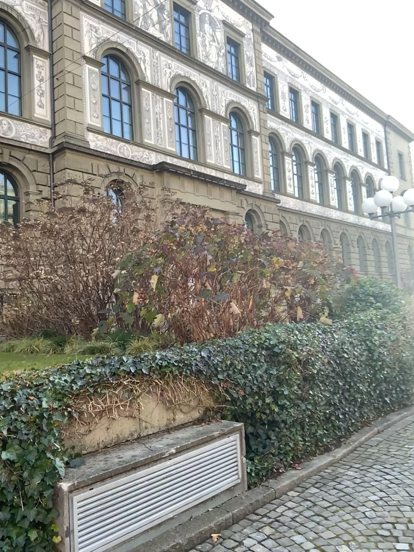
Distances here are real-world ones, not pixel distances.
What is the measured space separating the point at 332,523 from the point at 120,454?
1603mm

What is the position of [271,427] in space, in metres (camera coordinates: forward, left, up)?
(4.47, -0.64, -1.53)

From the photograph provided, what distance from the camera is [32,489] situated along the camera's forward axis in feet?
8.42

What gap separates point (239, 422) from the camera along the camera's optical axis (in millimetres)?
4195

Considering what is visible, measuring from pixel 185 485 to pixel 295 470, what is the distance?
52.0 inches

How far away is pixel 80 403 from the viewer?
316 centimetres

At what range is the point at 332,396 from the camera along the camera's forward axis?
496cm

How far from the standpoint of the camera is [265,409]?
4.39 meters

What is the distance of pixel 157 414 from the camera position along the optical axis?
373 centimetres

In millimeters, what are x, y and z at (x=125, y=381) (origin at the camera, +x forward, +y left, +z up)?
(3480, 613, -845)

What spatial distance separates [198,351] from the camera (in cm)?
417

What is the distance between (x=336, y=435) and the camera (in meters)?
4.93

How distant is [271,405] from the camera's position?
173 inches

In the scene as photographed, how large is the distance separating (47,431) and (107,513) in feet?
2.15

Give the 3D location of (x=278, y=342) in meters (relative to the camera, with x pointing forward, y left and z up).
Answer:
(4.84, -0.76, -0.77)

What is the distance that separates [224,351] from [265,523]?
1.49 metres
